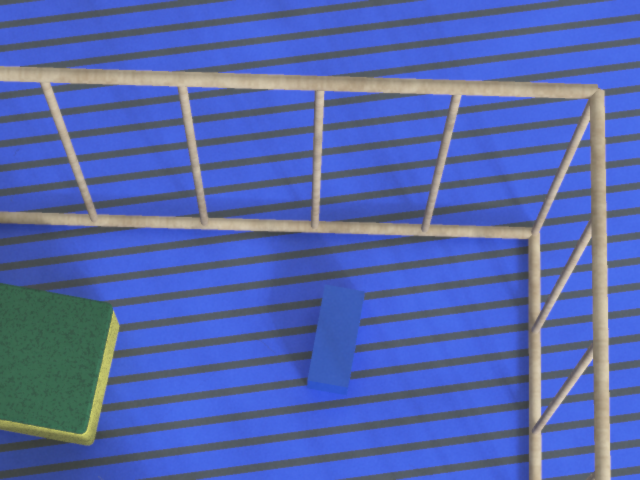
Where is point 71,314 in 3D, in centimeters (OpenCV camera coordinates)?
(-10.7, 3.2, 79.7)

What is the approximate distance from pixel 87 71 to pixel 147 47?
207mm

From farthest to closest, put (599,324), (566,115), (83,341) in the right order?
1. (566,115)
2. (83,341)
3. (599,324)

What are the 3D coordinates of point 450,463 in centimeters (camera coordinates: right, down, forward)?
(5.8, 9.9, 81.7)

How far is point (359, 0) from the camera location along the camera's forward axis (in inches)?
34.55

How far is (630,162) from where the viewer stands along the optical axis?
0.857 metres

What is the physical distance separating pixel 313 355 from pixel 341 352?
0.041 ft

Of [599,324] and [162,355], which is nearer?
[599,324]

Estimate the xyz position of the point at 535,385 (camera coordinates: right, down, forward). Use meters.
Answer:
(0.095, 0.064, 0.821)

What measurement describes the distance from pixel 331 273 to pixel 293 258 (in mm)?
19

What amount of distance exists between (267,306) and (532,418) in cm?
12.8

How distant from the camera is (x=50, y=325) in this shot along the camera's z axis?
0.796 m

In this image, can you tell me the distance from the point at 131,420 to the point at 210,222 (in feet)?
0.315

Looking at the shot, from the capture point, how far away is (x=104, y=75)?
2.178 feet

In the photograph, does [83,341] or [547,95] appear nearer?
[547,95]

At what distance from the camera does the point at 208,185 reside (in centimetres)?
85.1

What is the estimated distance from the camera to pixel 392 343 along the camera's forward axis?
32.75 inches

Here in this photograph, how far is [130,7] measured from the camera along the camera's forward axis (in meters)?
0.875

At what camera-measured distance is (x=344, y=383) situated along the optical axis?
0.809 meters

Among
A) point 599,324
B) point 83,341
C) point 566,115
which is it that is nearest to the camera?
point 599,324

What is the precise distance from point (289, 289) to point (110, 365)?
87mm

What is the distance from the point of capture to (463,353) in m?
0.831
